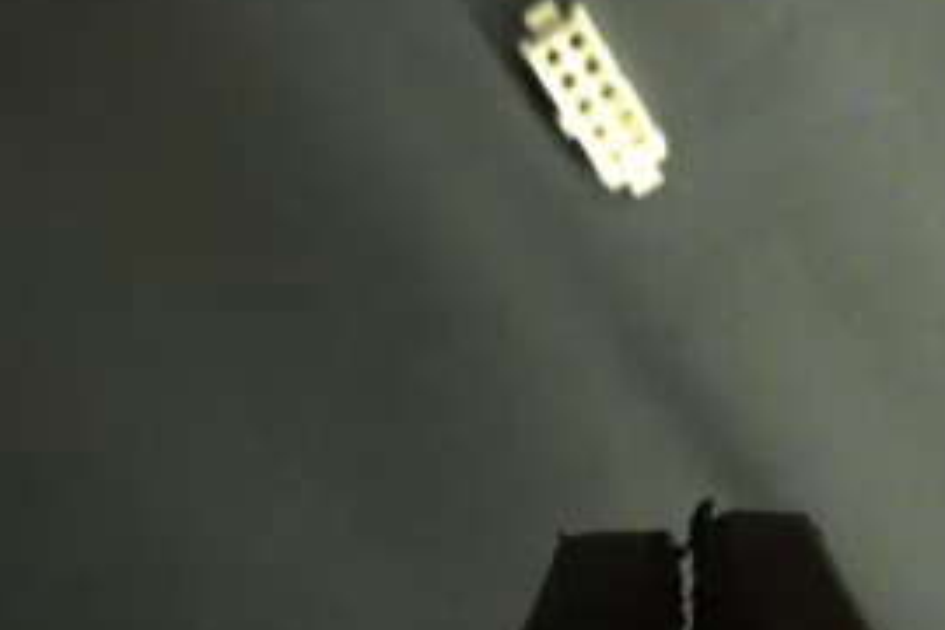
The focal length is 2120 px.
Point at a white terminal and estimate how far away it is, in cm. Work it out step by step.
Location: (600, 110)
Edges: (533, 3), (648, 192)
Size in pixels = sqrt((648 - 533)^2 + (192 - 3)^2) = 221 px
True size ≈ 3.2 cm
Depth = focal length * true size / size in pixels = 2120 * 3.2 / 221 = 30.7 cm
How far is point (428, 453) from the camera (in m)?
0.314
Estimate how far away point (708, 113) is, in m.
0.308
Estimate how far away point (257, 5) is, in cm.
29.4
